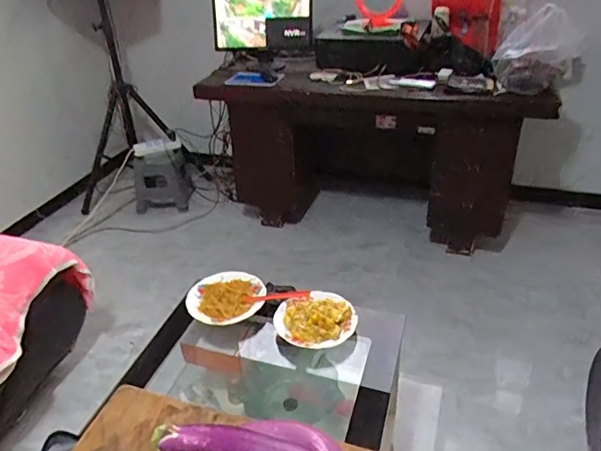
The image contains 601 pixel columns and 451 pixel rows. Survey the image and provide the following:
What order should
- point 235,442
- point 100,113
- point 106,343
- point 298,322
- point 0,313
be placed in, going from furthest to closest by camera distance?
point 100,113, point 106,343, point 0,313, point 298,322, point 235,442

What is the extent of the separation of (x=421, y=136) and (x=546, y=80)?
501mm

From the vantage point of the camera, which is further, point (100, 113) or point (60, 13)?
point (100, 113)

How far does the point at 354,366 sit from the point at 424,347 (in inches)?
25.37

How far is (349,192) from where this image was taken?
256.4cm

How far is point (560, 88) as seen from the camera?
2.007 meters

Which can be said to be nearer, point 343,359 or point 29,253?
point 343,359

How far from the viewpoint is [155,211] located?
2530 millimetres

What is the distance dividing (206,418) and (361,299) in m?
1.389

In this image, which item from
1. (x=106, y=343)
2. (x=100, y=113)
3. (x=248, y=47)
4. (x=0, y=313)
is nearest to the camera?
(x=0, y=313)

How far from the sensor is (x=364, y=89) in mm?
1870

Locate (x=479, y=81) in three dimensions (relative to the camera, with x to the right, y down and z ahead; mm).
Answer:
(652, -524, 1843)

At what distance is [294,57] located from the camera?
207.0 cm

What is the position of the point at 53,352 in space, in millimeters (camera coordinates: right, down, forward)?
(-766, 393, 1528)

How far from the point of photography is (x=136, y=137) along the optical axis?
2717 mm

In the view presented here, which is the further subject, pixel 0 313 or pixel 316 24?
pixel 316 24

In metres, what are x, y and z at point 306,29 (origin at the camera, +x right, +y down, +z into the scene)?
(0.025, -0.765, 1.945)

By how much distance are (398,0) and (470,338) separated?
4.008 ft

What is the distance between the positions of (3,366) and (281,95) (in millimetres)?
1363

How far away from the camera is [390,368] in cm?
120.1

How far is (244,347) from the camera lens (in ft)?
4.210

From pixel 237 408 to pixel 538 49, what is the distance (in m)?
1.687

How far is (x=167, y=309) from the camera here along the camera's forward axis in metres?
1.939
